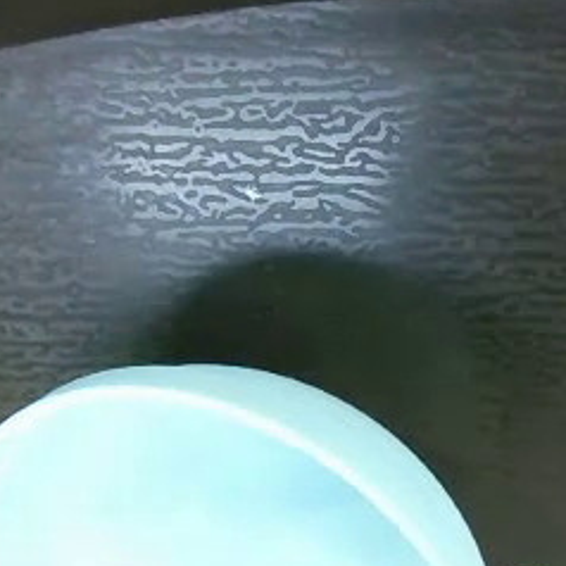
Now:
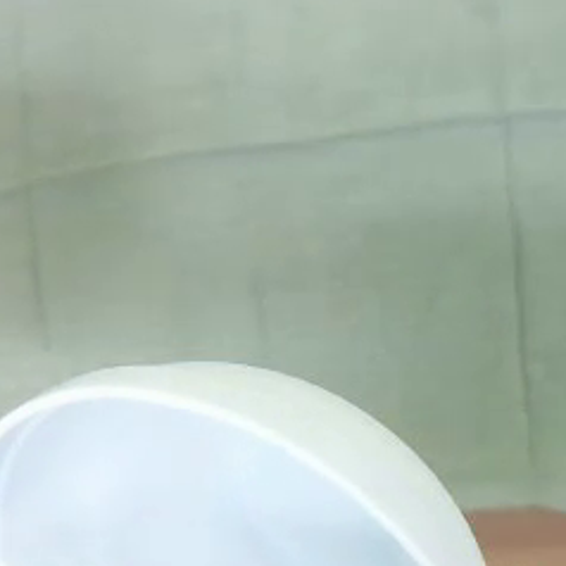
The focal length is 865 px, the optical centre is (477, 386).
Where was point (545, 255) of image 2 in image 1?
out of view
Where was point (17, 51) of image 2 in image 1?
out of view
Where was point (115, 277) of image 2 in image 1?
out of view
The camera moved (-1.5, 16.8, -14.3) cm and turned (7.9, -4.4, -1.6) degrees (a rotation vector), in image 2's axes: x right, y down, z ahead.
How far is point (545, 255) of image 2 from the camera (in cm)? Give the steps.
Same point in image 1: out of view, so can't triangulate
Estimated depth: about 34.7 cm
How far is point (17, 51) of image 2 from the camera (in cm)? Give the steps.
Same point in image 1: out of view, so can't triangulate
Estimated depth: about 33.4 cm
